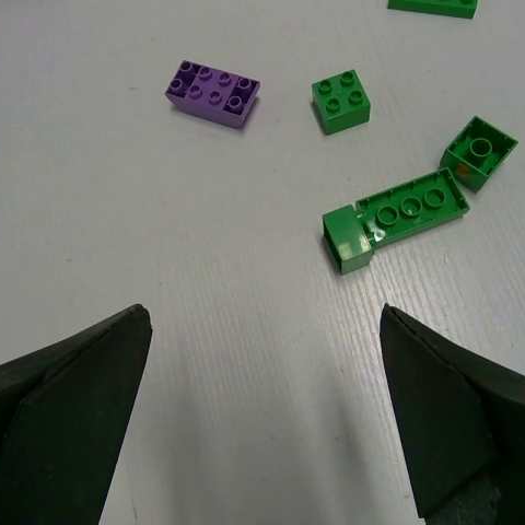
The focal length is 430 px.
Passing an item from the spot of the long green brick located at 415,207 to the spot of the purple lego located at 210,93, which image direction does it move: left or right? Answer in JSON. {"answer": "left"}
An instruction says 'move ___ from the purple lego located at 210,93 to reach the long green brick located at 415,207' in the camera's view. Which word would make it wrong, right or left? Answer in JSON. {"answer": "left"}
